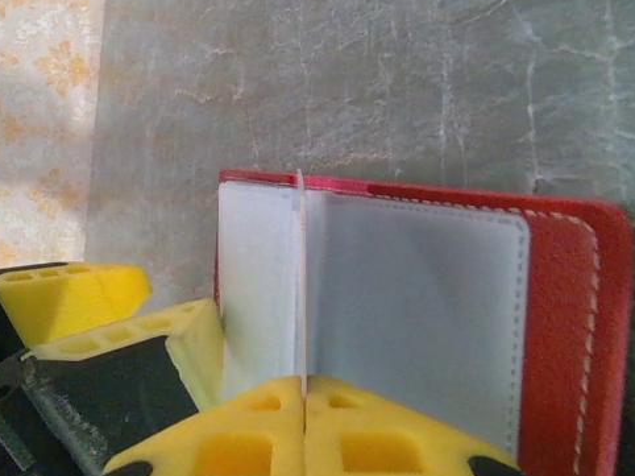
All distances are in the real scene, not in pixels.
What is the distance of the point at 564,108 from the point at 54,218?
0.60 metres

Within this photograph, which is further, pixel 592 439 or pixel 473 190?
pixel 473 190

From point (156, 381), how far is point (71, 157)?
0.50 metres

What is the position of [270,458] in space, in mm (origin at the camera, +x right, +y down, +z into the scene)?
(-6, 30, 71)

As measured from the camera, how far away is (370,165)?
0.430ft

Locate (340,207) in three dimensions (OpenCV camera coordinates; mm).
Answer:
(5, -7, 117)

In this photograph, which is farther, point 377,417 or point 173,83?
point 173,83

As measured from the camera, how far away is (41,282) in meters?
0.21

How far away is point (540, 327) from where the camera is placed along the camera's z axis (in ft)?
0.25

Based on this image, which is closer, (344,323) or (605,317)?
(605,317)

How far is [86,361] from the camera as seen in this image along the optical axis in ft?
0.45

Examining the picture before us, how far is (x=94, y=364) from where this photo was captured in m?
0.14

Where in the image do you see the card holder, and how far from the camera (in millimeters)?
[564, 292], 75 millimeters

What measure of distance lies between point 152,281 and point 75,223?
33.8cm

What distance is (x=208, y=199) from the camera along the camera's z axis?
23.3 centimetres

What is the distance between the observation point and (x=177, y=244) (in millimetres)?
274

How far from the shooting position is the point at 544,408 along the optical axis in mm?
78

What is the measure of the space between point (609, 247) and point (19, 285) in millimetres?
208
